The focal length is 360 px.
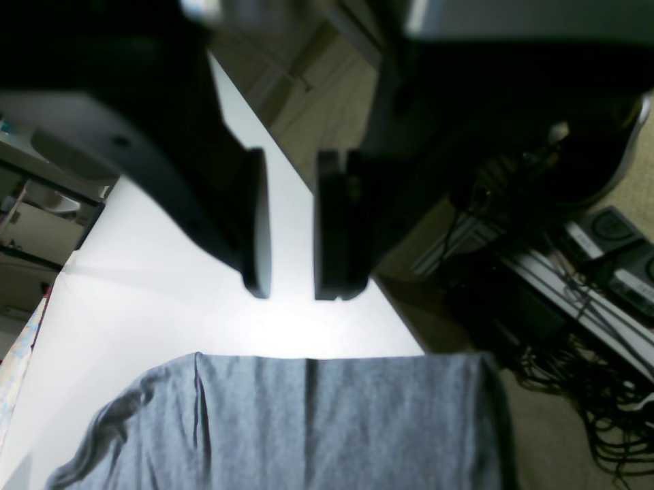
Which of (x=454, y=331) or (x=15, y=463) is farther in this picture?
(x=454, y=331)

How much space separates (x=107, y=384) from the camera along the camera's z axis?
0.437 metres

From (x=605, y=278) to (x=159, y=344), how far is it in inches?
30.86

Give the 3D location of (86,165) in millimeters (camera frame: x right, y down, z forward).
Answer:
(-1362, -454, 1992)

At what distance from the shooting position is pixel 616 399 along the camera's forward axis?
26.16 inches

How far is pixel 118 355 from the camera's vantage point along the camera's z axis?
45.3 centimetres

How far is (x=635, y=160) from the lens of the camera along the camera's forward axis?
82.7 cm

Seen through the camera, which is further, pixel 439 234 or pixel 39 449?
pixel 439 234

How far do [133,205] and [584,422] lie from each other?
0.935m

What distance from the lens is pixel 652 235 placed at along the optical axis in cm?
75.2

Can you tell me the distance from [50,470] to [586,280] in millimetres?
928

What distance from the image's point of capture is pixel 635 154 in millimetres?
833

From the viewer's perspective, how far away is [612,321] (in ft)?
2.297

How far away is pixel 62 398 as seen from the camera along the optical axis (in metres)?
0.520

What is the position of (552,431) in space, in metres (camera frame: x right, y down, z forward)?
(0.409, 0.341, 0.715)

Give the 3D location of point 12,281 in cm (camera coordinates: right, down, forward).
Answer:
(-238.8, 27.9, 263.3)

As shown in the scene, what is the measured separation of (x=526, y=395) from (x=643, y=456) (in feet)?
0.624

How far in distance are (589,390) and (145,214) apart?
0.852m

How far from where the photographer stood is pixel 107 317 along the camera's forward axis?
0.541 m

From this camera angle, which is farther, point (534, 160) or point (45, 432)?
point (534, 160)

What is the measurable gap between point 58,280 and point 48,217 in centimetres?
281.5
